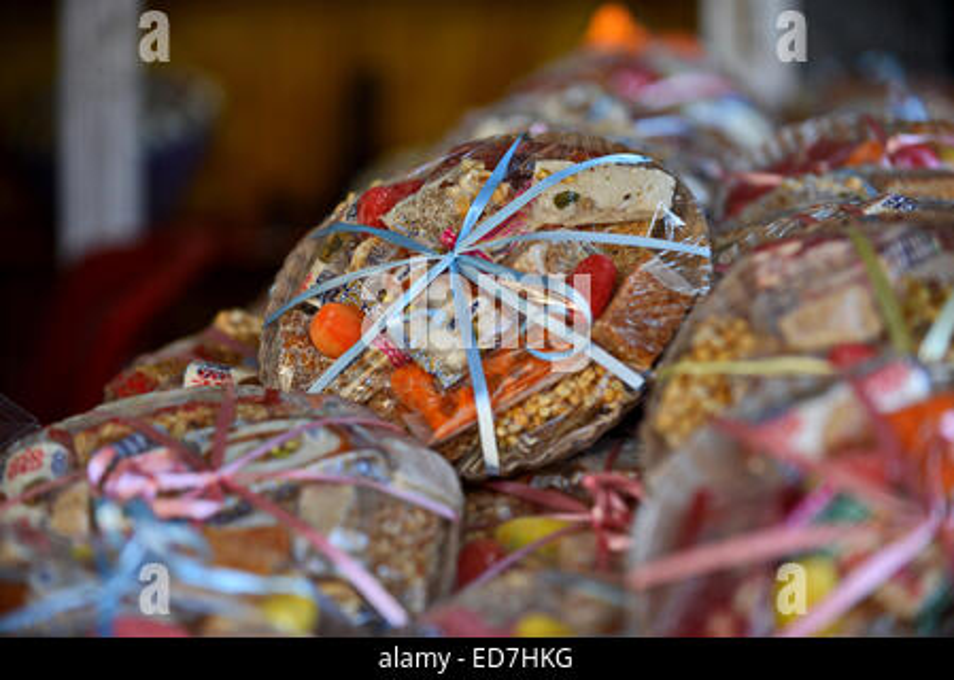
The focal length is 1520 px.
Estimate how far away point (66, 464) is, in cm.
60.0
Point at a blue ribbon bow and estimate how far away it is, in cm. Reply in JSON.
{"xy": [496, 290], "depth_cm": 64.6}
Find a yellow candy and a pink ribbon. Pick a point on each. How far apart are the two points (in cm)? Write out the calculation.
Yellow candy: pixel (804, 589), depth ≈ 53.4 cm
Pink ribbon: pixel (219, 479), depth ≈ 57.7 cm
Offset across the image ≈ 21.5 cm
Depth offset = 57.7 - 53.4 = 4.3 cm
Total distance = √(offset across the image² + depth offset²) = √(21.5² + 4.3²) = 21.9 cm
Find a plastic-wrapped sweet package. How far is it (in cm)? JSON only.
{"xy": [523, 249], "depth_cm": 66.1}
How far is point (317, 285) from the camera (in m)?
0.686
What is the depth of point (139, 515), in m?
0.567
